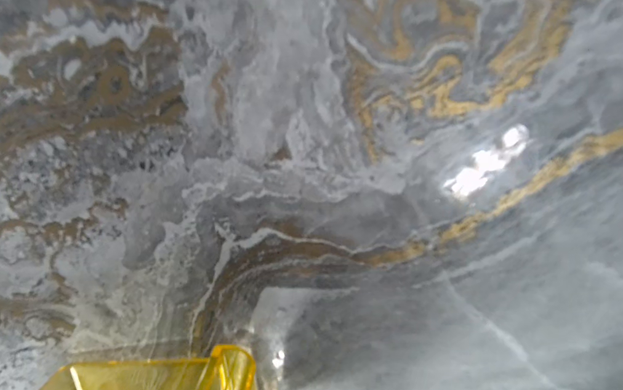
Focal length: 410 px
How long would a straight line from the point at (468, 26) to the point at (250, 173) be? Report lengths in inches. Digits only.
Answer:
2.0
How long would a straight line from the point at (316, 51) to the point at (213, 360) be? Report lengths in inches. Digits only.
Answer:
2.9
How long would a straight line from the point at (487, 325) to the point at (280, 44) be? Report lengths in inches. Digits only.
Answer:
3.0
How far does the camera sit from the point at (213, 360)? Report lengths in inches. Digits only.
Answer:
4.1
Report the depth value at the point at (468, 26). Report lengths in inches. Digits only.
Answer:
3.5
